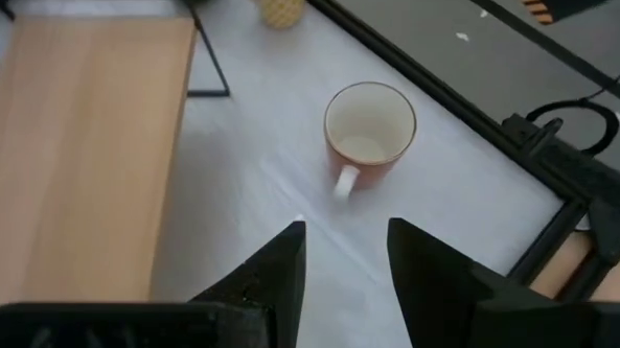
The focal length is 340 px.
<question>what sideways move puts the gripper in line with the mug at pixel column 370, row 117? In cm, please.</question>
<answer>right: 4.9 cm</answer>
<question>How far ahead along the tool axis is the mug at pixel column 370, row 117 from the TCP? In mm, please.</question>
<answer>246 mm</answer>
